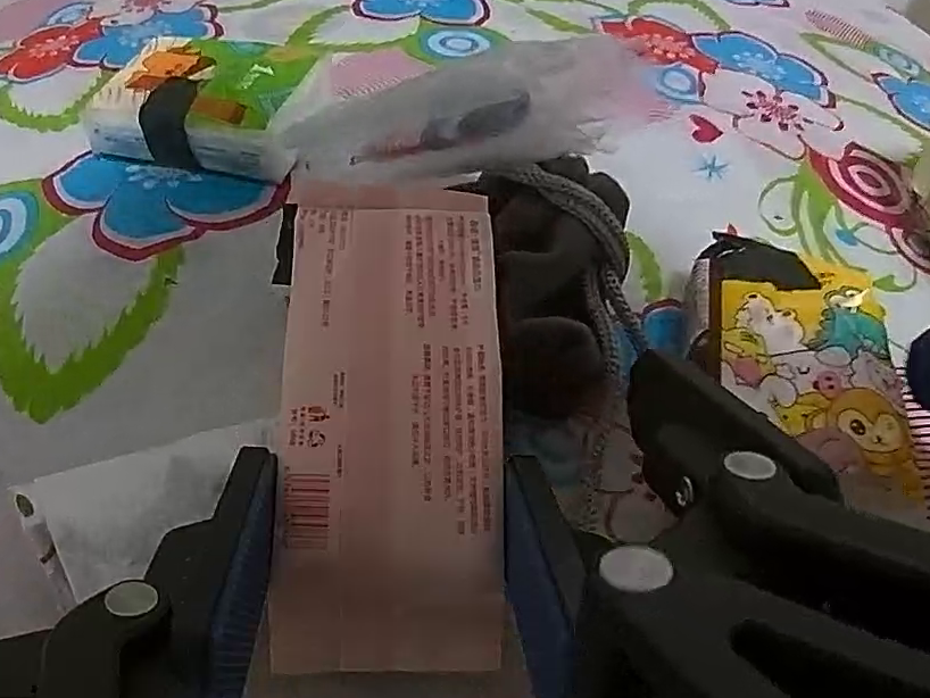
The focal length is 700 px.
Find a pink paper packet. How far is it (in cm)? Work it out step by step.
Pixel: (390, 379)
Edges: (280, 427), (500, 427)
Apparent span = 500 - 280 = 220 px
Real span: about 3.8 cm
Depth = focal length * real span / apparent span = 700 * 3.8 / 220 = 12.1 cm
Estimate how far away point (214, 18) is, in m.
0.320
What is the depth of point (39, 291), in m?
0.181
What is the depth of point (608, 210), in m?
0.153
